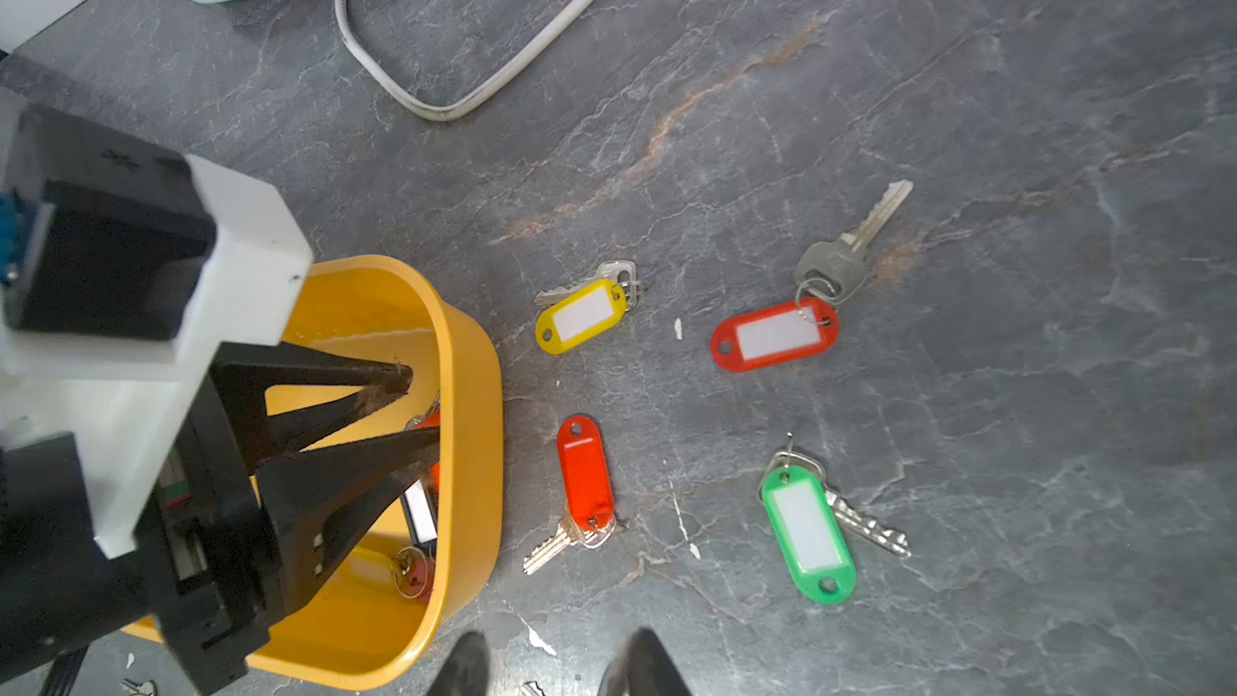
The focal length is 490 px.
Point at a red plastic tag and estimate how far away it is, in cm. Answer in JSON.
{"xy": [578, 438], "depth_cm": 22.9}
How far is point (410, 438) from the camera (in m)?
0.187
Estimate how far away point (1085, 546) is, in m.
0.158
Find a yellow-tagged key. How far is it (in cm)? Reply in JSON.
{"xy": [588, 312], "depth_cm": 23.3}
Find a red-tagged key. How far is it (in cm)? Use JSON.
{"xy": [795, 330], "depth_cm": 19.7}
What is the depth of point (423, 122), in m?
0.293
